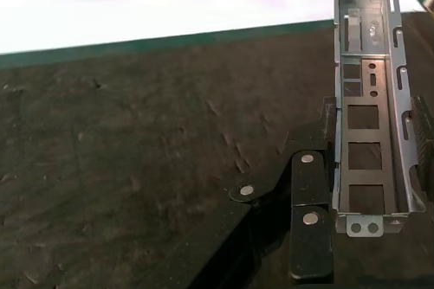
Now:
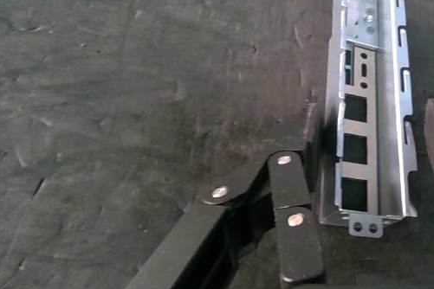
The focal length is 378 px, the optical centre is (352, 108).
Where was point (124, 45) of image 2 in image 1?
[78, 165]
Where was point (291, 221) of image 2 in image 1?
on the gripper
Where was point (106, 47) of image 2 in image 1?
[65, 171]
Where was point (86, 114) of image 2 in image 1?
[69, 228]
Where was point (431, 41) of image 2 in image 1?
[320, 72]
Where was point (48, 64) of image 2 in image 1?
[24, 201]
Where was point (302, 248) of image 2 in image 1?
on the gripper
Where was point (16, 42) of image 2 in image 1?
out of view
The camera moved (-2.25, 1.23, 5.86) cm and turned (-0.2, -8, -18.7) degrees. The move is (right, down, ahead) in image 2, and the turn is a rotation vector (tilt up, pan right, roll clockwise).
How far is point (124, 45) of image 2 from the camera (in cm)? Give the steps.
Match in image 1: (78, 165)
Lens distortion: small
Without the rotation = (78, 165) rotated by (0.2, 8, 18.7) degrees = (148, 84)
Shift in y = 84 − 45 = 39 px
Pixels from centre = 84 − 108 = -24 px
Depth = (focal length × move down − pixels from centre × move ahead) / shift = (378 × 1.23 − (-24) × 5.86) / 39 = (464.94 − (-140.64)) / 39 = 605.58 / 39 = 15.5 cm
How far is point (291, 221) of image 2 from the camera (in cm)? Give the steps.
Match in image 1: it moves with the camera, so can't triangulate
Depth ≈ 9.1 cm
